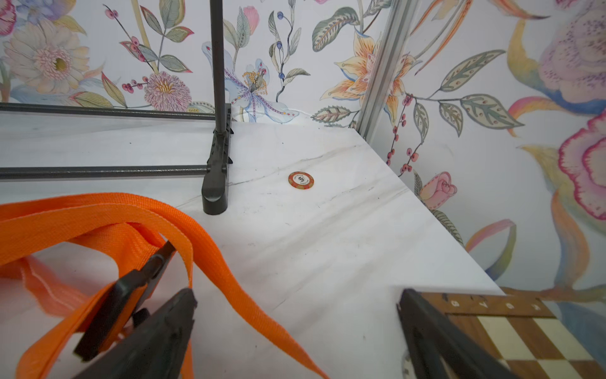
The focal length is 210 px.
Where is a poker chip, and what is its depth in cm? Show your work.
Position in the image: (301, 180)
Opposite edges: (288, 180), (313, 180)
Span in pixels = 313 − 288 = 25 px
Physical span ≈ 4.0 cm
Depth = focal length × physical span / span in pixels = 210 × 4.0 / 25 = 33.6 cm
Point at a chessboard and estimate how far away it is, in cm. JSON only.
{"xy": [524, 334], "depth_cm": 15.4}
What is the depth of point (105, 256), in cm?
19.1
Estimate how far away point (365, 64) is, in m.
0.491
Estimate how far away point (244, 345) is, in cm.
15.4
